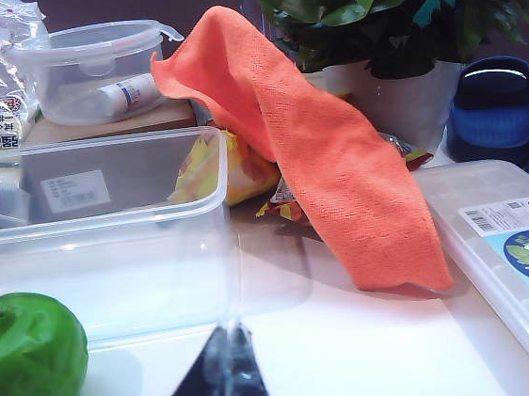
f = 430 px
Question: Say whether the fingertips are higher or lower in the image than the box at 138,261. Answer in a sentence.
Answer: The fingertips are lower in the image.

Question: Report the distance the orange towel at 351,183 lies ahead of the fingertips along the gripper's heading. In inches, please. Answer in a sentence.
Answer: Counting only the direction the gripper points, the orange towel at 351,183 is ahead of the jaw tips by 8.2 in.

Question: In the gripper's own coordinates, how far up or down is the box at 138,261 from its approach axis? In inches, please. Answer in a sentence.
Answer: In the gripper frame, the vertical correction needed to align with the box at 138,261 is 4.8 in down.

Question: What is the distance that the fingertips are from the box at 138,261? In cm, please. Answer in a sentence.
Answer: The gap between the jaw tips and the box at 138,261 is about 21.0 cm.

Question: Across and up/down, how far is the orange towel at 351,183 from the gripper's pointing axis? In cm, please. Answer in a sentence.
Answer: The alignment correction needed for the orange towel at 351,183 in the end effector's frame is 6.9 cm right and 9.7 cm down.

